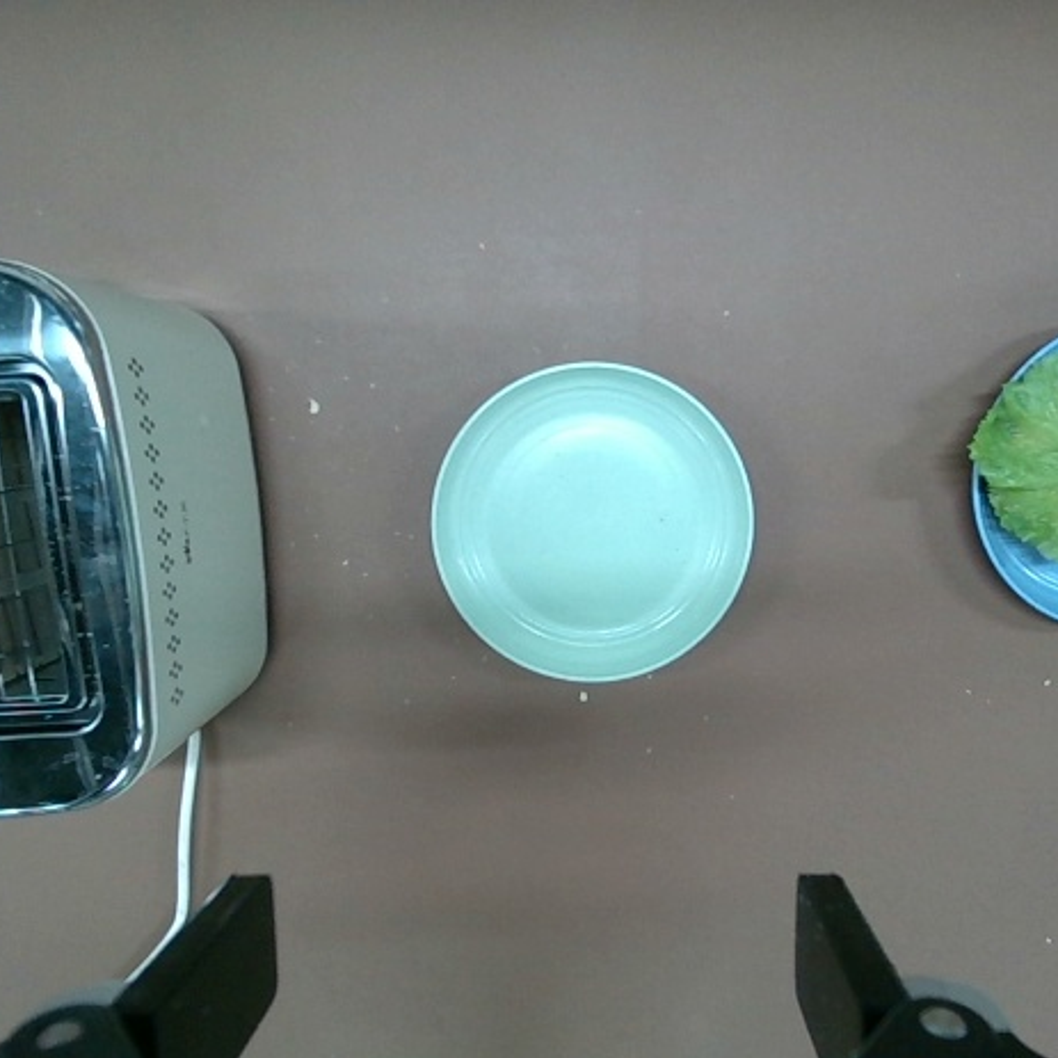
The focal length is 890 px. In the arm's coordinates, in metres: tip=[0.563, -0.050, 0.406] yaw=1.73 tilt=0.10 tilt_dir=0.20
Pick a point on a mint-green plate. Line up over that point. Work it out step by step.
Mint-green plate: at (595, 513)
Spot straight below the gripper: (575, 534)
Gap right in the picture ≈ 0.013 m
Gap up in the picture ≈ 0.014 m
Picture right, in the arm's axes = (cos(yaw), sin(yaw)) = (cos(1.73), sin(1.73)) = (-0.159, 0.987)
Picture up, in the arm's axes = (-sin(yaw), cos(yaw)) = (-0.987, -0.159)
Move = gap right × picture right + gap up × picture up = 0.013 × (-0.159, 0.987) + 0.014 × (-0.987, -0.159) = (-0.016, 0.011) m
New position = tip + move = (0.563, -0.050) + (-0.016, 0.011) = (0.547, -0.039) m
Distance to move = √((-0.016)² + 0.011²) = 0.019 m
Lined up before the move (within 0.02 m)? 0.019 < 0.02, so yes
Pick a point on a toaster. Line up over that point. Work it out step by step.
Toaster: at (71, 412)
Spot straight below the gripper: (575, 534)
Gap right in the picture ≈ -0.211 m
Gap up in the picture ≈ 0.089 m
Picture right, in the arm's axes = (cos(yaw), sin(yaw)) = (cos(1.73), sin(1.73)) = (-0.159, 0.987)
Picture up, in the arm's axes = (-sin(yaw), cos(yaw)) = (-0.987, -0.159)
Move = gap right × picture right + gap up × picture up = -0.211 × (-0.159, 0.987) + 0.089 × (-0.987, -0.159) = (-0.054, -0.222) m
New position = tip + move = (0.563, -0.050) + (-0.054, -0.222) = (0.509, -0.272) m
Distance to move = √((-0.054)² + (-0.222)²) = 0.228 m
Lined up before the move (within 0.02 m)? 0.228 ≥ 0.02, so no
